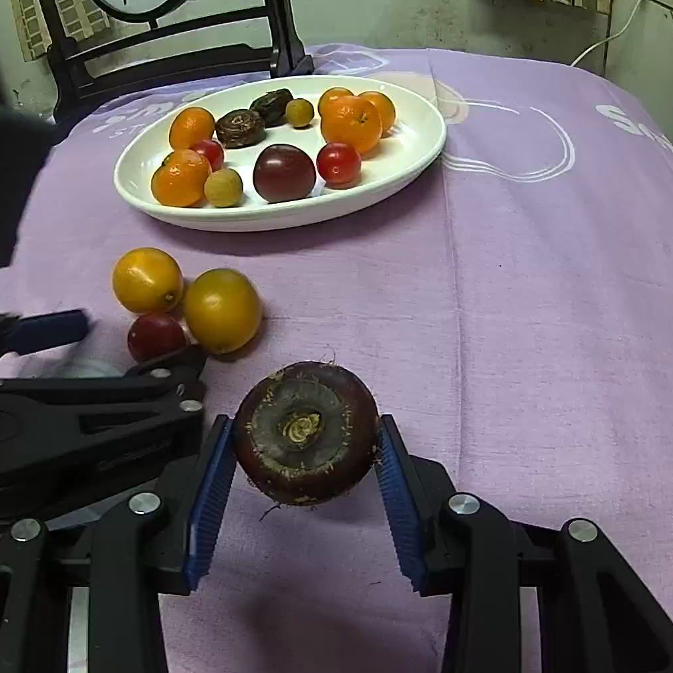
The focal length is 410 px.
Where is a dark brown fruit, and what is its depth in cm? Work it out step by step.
Pixel: (305, 428)
Edges: (248, 475), (368, 391)
Size in the image = sqrt((368 - 248)^2 + (475 - 391)^2) = 146 px
Real size: about 4.1 cm
Depth = focal length * real size / size in the image = 410 * 4.1 / 146 = 11.5 cm
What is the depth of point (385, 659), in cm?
10.2
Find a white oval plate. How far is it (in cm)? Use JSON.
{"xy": [327, 202], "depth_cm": 21.0}
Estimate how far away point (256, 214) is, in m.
0.21
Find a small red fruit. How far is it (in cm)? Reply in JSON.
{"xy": [338, 160], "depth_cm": 25.0}
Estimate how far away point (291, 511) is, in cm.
14.3
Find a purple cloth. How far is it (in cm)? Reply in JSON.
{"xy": [565, 323], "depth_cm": 17.4}
